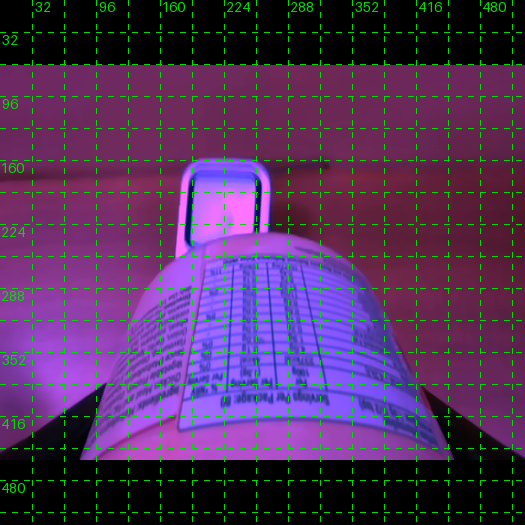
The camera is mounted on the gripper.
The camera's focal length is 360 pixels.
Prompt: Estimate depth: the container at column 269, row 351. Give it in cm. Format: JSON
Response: {"answer_cm": 5.9}

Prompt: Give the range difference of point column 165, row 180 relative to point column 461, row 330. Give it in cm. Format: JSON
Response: {"answer_cm": 9.7}

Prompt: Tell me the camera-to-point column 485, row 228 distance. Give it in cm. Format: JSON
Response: {"answer_cm": 41.9}

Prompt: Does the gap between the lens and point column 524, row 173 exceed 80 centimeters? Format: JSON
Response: {"answer": false}

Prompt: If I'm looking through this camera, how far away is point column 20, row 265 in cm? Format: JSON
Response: {"answer_cm": 42.2}

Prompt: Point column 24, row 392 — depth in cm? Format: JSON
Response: {"answer_cm": 36.0}

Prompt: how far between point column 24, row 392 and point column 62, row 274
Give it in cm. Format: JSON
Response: {"answer_cm": 13.1}

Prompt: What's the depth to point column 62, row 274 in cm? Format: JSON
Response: {"answer_cm": 41.5}

